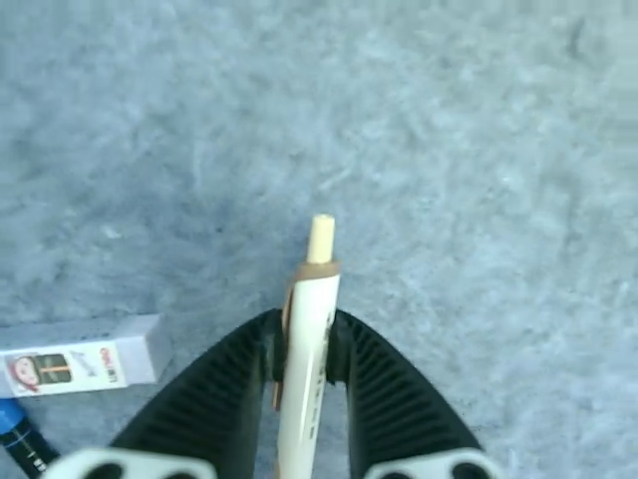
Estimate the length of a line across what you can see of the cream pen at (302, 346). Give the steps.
Physical size ~ 1.1 cm
Edge pixels: (287, 344), (327, 350)
Apparent size = sqrt((327 - 287)**2 + (350 - 344)**2) = 40 px
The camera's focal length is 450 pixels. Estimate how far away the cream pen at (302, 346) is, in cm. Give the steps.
Distance from the camera = focal length * physical size / apparent size = 450 * 1.1 / 40 = 12.4 cm
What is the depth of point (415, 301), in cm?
13.3
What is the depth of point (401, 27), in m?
0.107
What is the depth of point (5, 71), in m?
0.112
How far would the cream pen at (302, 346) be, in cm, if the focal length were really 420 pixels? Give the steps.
Distance from the camera = focal length * physical size / apparent size = 420 * 1.1 / 40 = 11.6 cm
